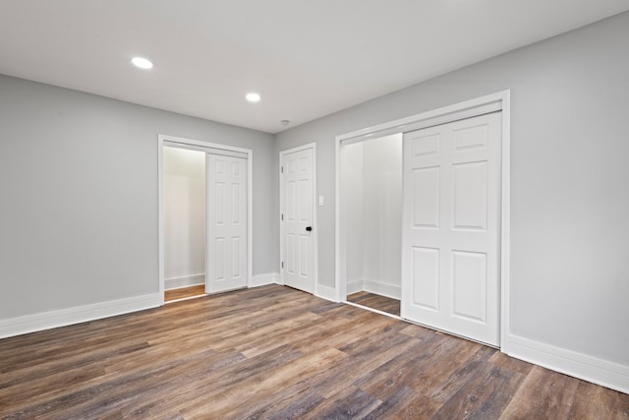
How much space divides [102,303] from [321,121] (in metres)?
3.56

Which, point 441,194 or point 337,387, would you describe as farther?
point 441,194

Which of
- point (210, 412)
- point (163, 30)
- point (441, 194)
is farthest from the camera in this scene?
point (441, 194)

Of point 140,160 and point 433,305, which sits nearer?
point 433,305

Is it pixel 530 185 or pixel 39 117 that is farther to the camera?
pixel 39 117

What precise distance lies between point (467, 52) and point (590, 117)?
3.40 feet

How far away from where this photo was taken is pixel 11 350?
2600mm

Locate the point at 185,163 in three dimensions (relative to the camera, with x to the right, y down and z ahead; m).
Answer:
(-2.22, -0.79, 5.06)

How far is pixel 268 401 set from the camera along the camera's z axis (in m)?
1.88

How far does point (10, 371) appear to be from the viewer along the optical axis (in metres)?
2.26

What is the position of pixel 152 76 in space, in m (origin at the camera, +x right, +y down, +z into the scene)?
(-1.60, -1.32, 2.91)

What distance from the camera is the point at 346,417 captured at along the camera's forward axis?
1729mm

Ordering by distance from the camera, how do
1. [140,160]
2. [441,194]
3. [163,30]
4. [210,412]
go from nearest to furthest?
[210,412], [163,30], [441,194], [140,160]

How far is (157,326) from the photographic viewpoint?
317 centimetres

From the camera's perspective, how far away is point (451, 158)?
2879 millimetres

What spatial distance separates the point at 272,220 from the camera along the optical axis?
506cm

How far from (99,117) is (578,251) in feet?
15.7

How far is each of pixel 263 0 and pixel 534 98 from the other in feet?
7.16

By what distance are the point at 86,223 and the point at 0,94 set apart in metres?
1.44

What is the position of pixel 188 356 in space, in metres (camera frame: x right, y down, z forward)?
(-1.06, 1.23, 2.48)

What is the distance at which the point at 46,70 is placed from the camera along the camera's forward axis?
9.12 feet

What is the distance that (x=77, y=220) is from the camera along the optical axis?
3.25m

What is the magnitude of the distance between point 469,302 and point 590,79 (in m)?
1.99
